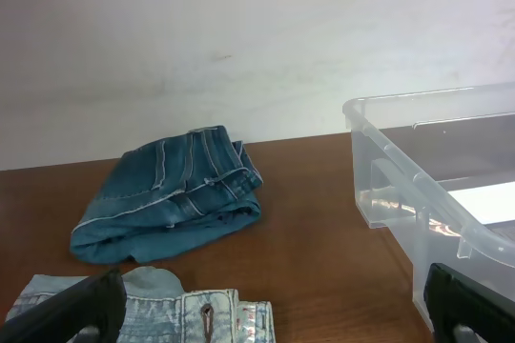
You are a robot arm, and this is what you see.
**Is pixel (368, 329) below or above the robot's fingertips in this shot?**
In the shot, pixel (368, 329) is below the robot's fingertips.

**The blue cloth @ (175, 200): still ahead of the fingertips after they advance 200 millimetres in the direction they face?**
yes

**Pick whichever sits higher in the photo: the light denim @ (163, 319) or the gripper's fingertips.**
In the photo, the gripper's fingertips appear higher than the light denim @ (163, 319).

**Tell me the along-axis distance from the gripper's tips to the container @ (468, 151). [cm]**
Around 32.7 centimetres to go.

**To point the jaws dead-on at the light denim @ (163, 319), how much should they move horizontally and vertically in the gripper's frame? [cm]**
Shift 9.0 centimetres left and 14.0 centimetres down.

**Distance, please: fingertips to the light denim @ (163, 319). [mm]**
192 millimetres, roughly.

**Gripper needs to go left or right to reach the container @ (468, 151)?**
Right, that's it.

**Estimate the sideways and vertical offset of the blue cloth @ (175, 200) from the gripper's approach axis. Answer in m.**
It's 0.122 metres left and 0.122 metres down.

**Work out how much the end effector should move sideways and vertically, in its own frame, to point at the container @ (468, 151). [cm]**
Go 26.5 centimetres right and 9.1 centimetres down.

